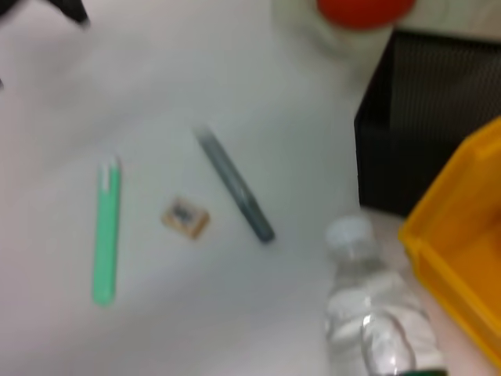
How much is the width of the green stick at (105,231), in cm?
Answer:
To grasp the green stick at (105,231), the gripper must open about 1.7 centimetres.
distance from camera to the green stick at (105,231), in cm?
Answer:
The camera sees the green stick at (105,231) at a depth of 36.8 centimetres.
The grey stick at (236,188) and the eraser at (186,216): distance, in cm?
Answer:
As the crow flies, the grey stick at (236,188) to the eraser at (186,216) is 4.2 centimetres.
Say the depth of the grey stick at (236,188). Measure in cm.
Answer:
The depth of the grey stick at (236,188) is 35.7 centimetres.
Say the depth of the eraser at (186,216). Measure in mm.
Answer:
The eraser at (186,216) is at a depth of 354 millimetres.
